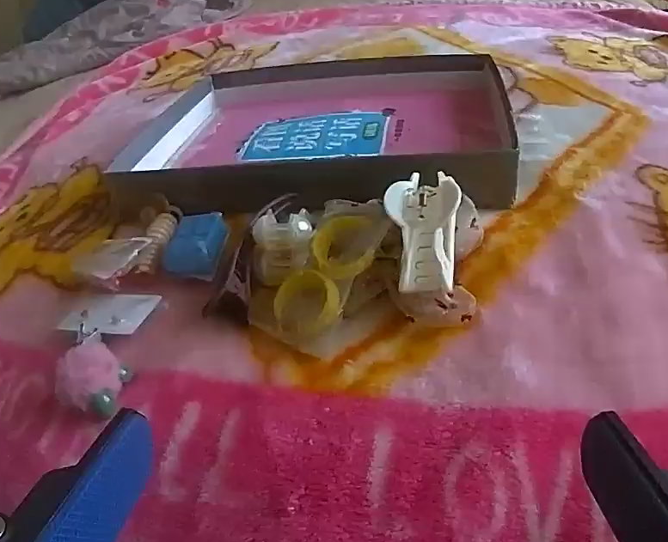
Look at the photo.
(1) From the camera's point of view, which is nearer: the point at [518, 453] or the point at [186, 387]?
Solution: the point at [518, 453]
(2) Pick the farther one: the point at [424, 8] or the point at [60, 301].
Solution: the point at [424, 8]
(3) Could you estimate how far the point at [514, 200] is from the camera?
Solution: 33.3 centimetres
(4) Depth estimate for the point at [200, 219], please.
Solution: 33.2 centimetres
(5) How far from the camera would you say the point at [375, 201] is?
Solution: 31.7 centimetres
